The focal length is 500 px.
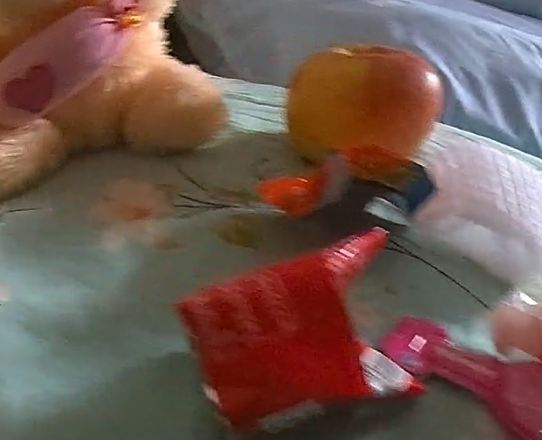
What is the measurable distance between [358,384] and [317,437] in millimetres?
35

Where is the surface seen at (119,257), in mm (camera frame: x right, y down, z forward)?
(-73, 14, 232)

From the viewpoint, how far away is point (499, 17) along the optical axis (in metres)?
1.155

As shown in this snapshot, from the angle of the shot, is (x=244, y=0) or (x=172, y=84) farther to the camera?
(x=244, y=0)

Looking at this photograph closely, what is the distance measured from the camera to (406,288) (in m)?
0.221

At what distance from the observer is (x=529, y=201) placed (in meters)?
0.217

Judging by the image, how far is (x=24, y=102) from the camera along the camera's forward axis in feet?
0.843

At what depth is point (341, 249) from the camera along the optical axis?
6.31 inches

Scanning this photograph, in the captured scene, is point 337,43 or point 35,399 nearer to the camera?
point 35,399

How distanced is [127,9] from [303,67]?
0.365ft

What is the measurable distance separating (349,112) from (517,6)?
1.582m

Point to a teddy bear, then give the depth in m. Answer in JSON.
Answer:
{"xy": [64, 14], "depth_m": 0.247}

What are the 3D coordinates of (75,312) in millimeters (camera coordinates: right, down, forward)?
(-85, 33, 200)

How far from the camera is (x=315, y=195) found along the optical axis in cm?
21.9

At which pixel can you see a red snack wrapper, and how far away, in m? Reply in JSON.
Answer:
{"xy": [282, 344], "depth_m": 0.132}

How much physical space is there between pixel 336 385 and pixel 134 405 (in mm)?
77

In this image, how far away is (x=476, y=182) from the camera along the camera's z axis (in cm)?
22.2

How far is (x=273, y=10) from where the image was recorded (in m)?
0.661

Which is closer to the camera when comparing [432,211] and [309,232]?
[432,211]
